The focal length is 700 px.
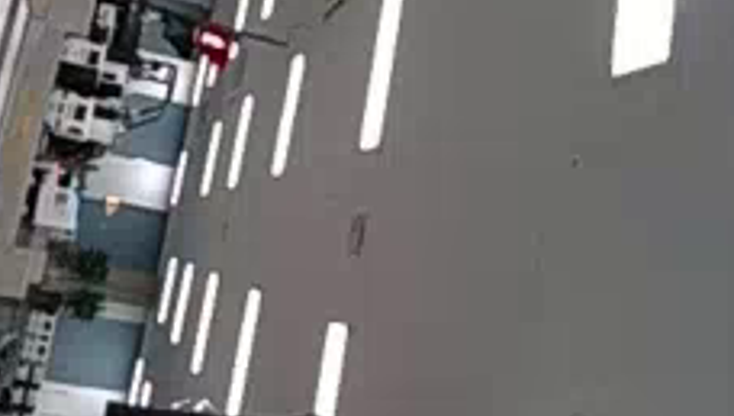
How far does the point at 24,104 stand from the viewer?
19.728ft

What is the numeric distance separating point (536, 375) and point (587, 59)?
1.167m

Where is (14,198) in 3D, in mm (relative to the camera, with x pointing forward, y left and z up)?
(5983, 3207, 73)

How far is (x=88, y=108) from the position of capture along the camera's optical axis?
8627 mm

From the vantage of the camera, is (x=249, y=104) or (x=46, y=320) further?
(x=46, y=320)

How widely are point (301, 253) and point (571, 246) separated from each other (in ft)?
10.405

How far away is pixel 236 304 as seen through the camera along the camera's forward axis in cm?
721.0

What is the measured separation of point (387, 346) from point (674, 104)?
202.8 centimetres

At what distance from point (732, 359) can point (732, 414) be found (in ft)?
0.435

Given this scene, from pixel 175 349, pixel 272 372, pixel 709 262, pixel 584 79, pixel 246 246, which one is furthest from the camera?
pixel 175 349

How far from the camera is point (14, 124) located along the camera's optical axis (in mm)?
5973

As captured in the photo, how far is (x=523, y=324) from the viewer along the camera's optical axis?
278.3 centimetres

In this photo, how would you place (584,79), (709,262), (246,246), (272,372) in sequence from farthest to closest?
(246,246) → (272,372) → (584,79) → (709,262)

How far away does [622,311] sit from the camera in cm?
233.0

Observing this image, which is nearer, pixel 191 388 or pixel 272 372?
pixel 272 372

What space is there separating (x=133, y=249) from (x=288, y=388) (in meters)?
8.062

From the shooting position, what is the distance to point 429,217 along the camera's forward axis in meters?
3.615

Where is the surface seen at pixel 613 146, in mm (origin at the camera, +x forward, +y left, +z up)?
(2489, -820, 215)

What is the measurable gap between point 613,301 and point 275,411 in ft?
11.575

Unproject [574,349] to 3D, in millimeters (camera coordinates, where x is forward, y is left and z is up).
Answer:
(2503, -677, -465)

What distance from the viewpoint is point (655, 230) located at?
7.397ft

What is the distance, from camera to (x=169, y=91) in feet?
38.778
